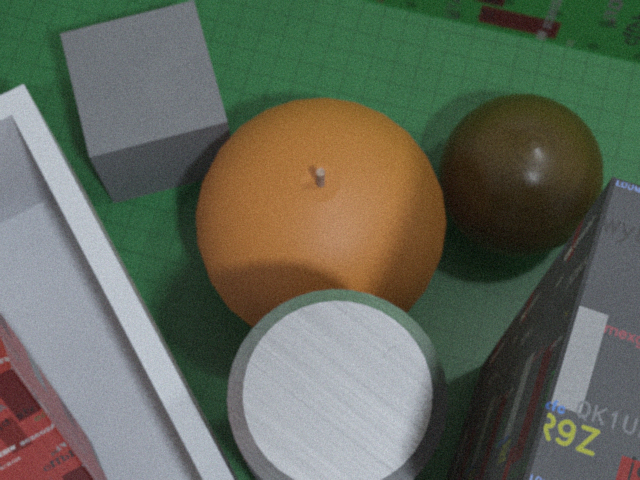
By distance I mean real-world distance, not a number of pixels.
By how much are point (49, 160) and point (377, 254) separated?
0.343 ft

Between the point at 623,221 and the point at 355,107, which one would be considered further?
the point at 355,107

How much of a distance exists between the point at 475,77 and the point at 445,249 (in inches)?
2.77

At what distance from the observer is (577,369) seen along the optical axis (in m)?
0.214

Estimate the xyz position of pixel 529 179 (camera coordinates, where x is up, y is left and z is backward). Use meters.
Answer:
(0.020, -0.068, -0.373)

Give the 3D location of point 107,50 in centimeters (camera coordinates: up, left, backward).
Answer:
(6.5, 7.3, -39.5)

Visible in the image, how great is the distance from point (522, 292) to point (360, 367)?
158 mm

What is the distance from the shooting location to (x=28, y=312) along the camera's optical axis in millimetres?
413

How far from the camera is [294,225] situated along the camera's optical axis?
1.141ft

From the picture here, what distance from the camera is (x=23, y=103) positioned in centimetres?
35.9

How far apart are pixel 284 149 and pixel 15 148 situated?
0.303ft

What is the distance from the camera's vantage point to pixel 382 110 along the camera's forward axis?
17.31 inches

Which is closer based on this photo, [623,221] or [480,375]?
[623,221]

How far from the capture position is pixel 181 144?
395 millimetres

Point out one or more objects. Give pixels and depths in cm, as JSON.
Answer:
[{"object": "block", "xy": [147, 100], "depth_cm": 38.9}]

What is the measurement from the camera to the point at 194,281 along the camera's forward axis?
42.0cm

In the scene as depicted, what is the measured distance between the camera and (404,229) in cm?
35.5

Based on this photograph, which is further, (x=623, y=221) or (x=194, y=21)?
(x=194, y=21)
